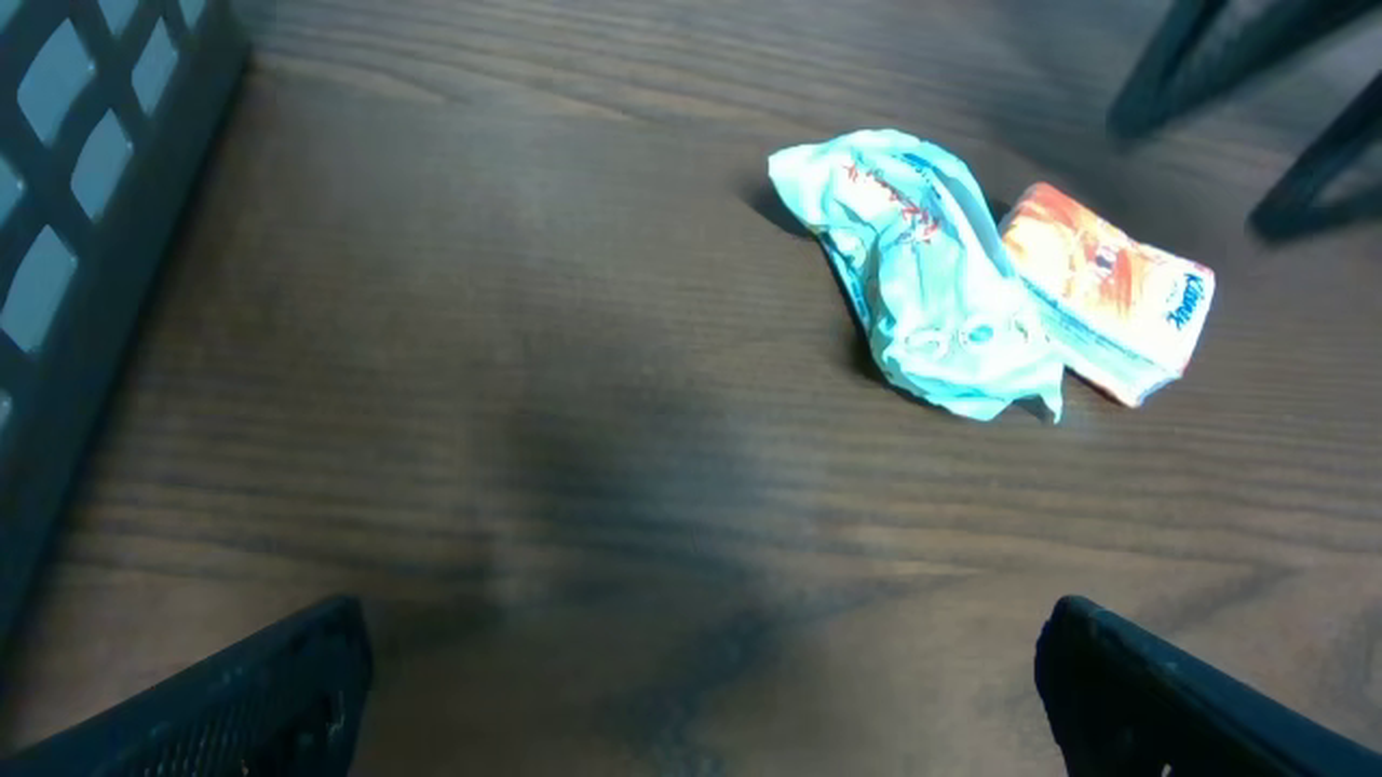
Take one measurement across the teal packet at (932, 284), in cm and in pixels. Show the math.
True span ~ 10.3 cm
Edges: (846, 134), (1004, 407)
Span in pixels = sqrt((1004 - 846)**2 + (407 - 134)**2) = 315 px
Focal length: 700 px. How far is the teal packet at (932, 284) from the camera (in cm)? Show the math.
Distance from the camera = focal length * true span / span in pixels = 700 * 10.3 / 315 = 22.9 cm
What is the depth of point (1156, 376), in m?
0.230
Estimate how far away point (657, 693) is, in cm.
17.2
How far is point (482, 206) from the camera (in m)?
0.236
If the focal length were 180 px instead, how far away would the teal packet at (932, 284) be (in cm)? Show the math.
Distance from the camera = focal length * true span / span in pixels = 180 * 10.3 / 315 = 5.9 cm
